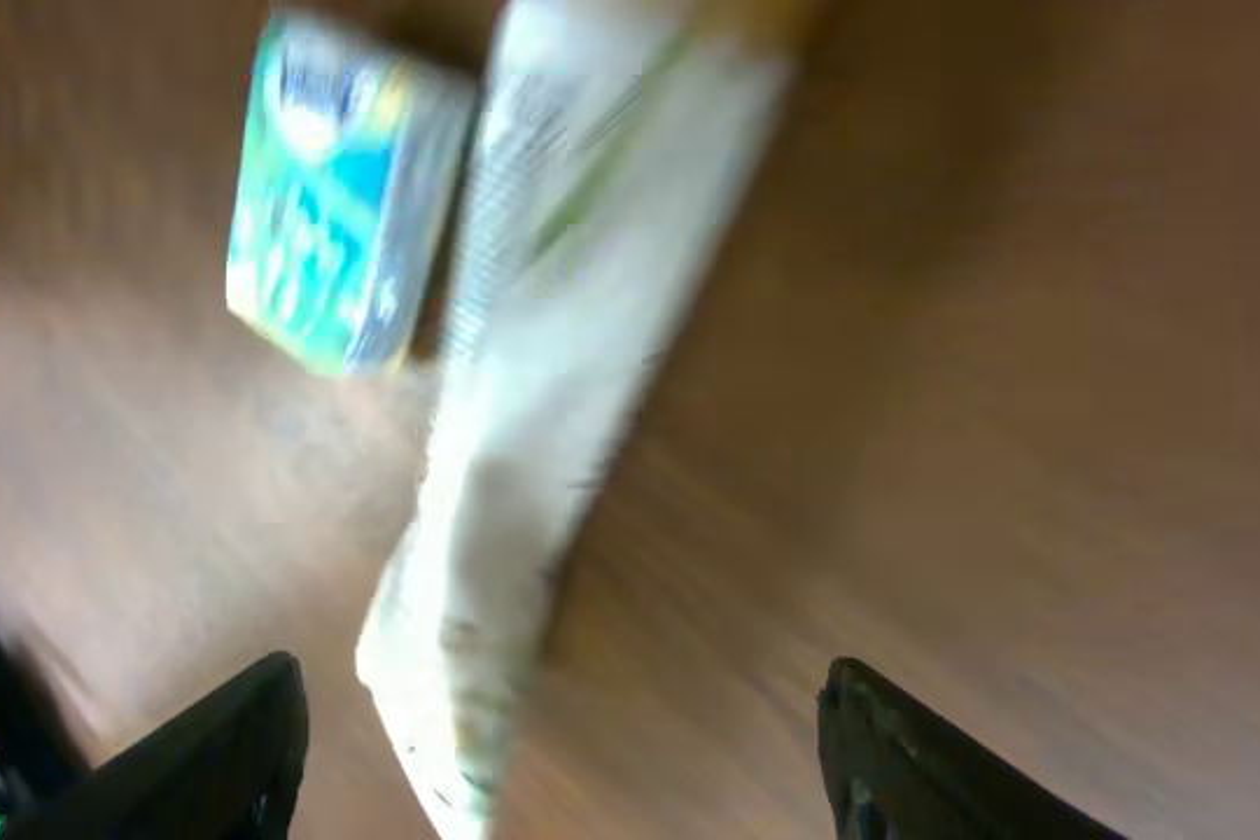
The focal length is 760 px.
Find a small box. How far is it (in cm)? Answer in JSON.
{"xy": [358, 115], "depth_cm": 16.7}
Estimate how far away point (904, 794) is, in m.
0.072
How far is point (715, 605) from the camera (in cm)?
17.3
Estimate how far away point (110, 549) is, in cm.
32.7
